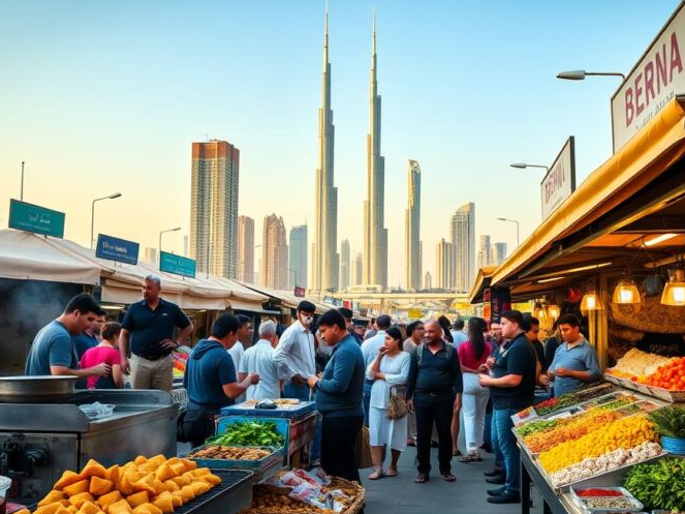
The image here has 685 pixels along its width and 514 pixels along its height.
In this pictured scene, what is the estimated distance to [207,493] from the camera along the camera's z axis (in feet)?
11.6

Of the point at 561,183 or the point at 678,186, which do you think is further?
the point at 561,183

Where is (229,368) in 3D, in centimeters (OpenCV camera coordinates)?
(-103, 103, 637)

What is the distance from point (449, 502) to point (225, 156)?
191ft

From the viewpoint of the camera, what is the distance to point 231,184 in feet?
212

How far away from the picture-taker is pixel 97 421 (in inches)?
162

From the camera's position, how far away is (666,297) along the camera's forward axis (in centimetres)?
708

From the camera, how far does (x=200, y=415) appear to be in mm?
6316

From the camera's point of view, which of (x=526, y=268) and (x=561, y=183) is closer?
(x=561, y=183)

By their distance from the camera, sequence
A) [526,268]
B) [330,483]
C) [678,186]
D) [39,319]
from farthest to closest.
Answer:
[39,319] > [526,268] > [330,483] > [678,186]

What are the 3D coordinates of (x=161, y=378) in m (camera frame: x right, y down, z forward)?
(-2.02, 1.36, 7.78)

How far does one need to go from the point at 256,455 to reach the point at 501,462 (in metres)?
4.95

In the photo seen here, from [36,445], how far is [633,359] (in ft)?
20.6

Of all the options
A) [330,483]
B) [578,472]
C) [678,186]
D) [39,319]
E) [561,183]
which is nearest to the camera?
[678,186]

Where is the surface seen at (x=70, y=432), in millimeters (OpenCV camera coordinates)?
(-1531, 993, 3934)

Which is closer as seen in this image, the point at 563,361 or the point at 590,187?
the point at 590,187

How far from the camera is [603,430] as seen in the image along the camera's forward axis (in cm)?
483

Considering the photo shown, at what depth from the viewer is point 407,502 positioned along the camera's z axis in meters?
7.62

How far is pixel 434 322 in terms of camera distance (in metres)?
8.37

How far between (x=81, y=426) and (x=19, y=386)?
61 centimetres

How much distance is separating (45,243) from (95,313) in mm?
4798

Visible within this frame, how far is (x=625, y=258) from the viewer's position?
864cm

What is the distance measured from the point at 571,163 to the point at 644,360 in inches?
90.1
